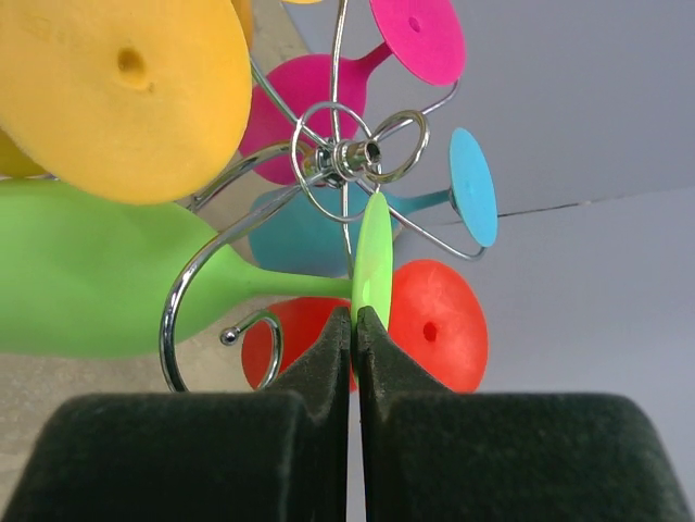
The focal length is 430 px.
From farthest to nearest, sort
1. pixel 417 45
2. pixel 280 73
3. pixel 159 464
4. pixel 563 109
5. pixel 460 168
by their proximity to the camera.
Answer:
1. pixel 563 109
2. pixel 280 73
3. pixel 460 168
4. pixel 417 45
5. pixel 159 464

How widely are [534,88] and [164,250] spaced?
21.82 inches

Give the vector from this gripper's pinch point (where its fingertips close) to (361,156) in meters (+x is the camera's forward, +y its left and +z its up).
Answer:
(0.036, -0.004, 0.064)

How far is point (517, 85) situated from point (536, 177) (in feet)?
0.482

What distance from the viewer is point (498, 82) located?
1.886 feet

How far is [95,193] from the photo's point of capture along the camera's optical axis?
10.7 cm

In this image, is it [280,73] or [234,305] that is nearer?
[234,305]

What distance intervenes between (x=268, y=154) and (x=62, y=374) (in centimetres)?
29.0

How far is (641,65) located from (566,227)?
22.1 centimetres

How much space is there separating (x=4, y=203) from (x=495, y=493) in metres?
0.199

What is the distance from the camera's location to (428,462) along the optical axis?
31 millimetres

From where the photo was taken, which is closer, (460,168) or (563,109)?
(460,168)

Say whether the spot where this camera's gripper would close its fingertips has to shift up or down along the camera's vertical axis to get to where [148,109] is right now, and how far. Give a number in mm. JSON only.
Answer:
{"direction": "up", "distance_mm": 60}

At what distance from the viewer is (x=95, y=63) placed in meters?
0.108

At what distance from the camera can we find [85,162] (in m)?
0.105

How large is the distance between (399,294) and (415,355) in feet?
0.100

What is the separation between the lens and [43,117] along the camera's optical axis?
99mm

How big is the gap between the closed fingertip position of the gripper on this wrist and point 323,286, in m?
0.023

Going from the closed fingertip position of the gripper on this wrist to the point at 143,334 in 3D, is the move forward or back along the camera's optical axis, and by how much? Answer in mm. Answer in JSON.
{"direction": "forward", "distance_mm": 20}

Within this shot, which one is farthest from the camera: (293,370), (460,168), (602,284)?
(602,284)

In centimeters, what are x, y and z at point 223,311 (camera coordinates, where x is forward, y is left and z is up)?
(17.9, 5.5, -1.9)

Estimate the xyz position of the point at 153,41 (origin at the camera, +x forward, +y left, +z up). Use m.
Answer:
(0.117, 0.056, 0.062)

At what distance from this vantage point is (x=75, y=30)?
4.08 inches

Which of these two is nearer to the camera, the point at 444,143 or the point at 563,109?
the point at 563,109

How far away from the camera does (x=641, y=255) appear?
51.6cm

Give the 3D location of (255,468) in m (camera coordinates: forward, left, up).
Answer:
(0.031, 0.007, -0.015)

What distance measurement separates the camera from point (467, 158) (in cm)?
27.5
